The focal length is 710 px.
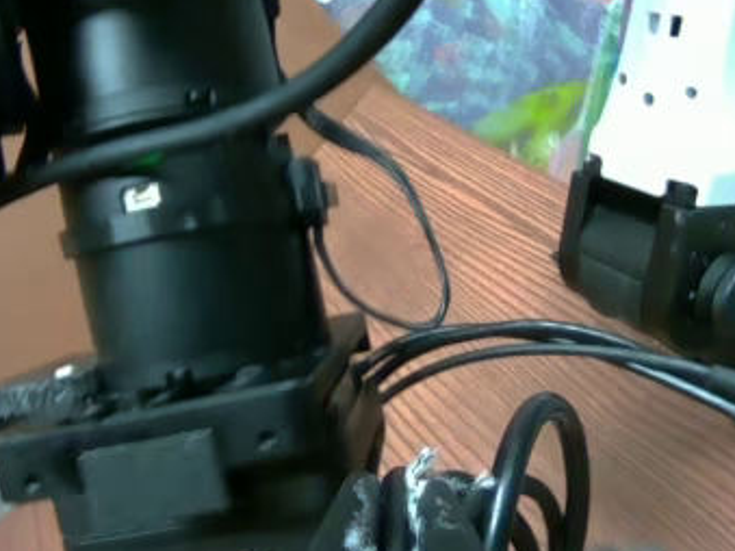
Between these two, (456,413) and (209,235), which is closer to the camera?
(209,235)

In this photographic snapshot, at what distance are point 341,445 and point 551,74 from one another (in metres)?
0.910

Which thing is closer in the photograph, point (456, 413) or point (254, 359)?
point (254, 359)

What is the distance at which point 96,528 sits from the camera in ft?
0.466

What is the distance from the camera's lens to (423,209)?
0.601m

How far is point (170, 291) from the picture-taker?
0.150m

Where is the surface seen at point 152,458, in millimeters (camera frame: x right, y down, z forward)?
(-40, 34, 135)

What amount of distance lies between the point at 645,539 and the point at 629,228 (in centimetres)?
19.7

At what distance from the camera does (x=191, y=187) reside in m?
0.150

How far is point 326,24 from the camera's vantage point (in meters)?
0.787

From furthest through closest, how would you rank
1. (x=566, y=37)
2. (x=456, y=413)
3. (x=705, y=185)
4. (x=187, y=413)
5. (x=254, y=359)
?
1. (x=566, y=37)
2. (x=456, y=413)
3. (x=705, y=185)
4. (x=254, y=359)
5. (x=187, y=413)

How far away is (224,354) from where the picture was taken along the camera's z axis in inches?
6.01

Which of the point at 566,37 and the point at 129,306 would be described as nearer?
the point at 129,306

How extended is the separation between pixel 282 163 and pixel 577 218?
0.612ft

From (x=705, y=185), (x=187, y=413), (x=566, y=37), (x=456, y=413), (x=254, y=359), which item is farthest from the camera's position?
(x=566, y=37)

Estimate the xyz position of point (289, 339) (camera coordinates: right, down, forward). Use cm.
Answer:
(-1.7, 1.4, 16.0)

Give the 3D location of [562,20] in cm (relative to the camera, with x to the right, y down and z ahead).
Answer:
(26.2, -34.2, 92.3)

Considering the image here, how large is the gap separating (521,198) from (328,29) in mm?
343

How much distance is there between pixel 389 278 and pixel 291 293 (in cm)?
48.0

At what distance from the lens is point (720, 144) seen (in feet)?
0.835

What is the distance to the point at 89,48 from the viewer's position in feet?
0.489

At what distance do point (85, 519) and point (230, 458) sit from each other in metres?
0.035

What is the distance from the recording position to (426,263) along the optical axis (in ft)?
2.027
